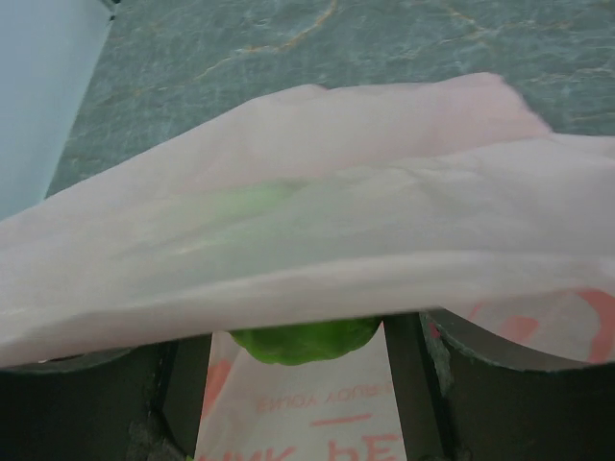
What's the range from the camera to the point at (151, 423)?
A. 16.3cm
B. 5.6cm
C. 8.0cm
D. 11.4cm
C
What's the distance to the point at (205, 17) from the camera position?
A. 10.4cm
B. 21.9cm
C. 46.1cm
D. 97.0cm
C
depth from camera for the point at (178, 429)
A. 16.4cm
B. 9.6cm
B
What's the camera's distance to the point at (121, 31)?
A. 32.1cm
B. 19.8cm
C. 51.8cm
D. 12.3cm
C
